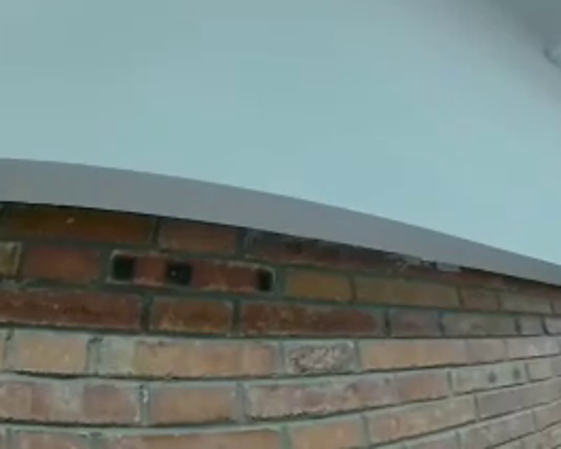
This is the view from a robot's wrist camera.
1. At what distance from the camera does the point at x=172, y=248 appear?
About 48.1 centimetres.
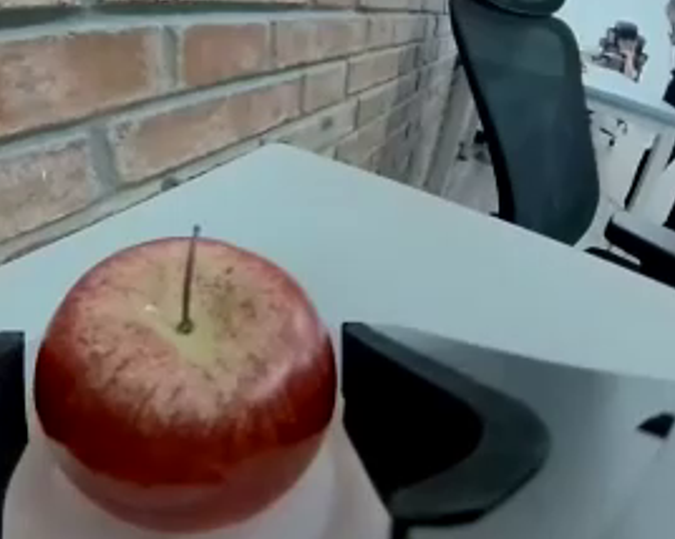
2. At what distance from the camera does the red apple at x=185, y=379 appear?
About 8.1 centimetres.
